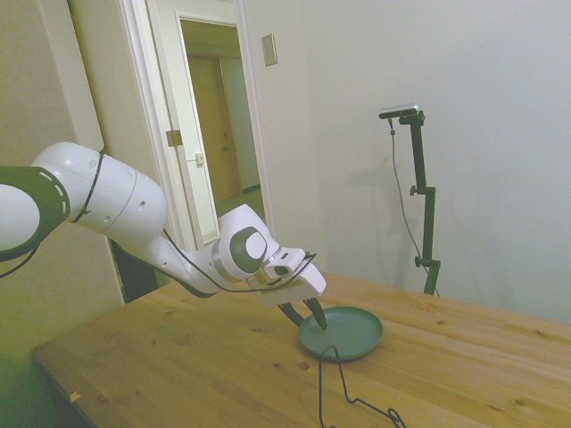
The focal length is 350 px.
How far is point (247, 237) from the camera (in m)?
0.68
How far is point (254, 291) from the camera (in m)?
0.85
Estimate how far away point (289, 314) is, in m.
0.84
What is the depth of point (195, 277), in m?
0.70
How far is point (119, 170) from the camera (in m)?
0.49
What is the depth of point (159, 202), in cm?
53.5
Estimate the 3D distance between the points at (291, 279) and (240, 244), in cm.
16.3
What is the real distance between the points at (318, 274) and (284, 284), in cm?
8.6
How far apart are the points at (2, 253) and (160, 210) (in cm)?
20.7
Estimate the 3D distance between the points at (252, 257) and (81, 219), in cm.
29.5
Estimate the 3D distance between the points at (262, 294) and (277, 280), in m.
0.09
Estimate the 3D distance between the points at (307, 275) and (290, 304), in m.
0.15
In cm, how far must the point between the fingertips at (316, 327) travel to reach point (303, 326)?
3.3
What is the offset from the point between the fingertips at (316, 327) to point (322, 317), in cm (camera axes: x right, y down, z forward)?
1.1, -3.4, -3.5
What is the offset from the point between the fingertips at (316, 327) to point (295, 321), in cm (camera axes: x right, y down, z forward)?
-4.9, -1.3, 0.8
